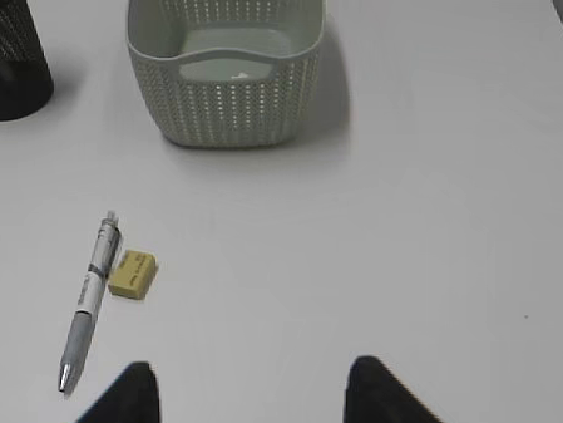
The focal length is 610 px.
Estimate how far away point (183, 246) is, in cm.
43.5
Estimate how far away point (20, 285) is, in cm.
41.6
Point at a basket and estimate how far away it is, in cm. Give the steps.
Pixel: (226, 57)
Edges: (134, 74), (316, 74)
Span in the image = 316 - 134 = 182 px
Real span ~ 13.2 cm
Depth = focal length * real span / span in the image = 610 * 13.2 / 182 = 44.2 cm
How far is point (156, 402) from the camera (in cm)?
11.4
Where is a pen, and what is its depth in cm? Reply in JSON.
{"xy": [87, 303], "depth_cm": 39.5}
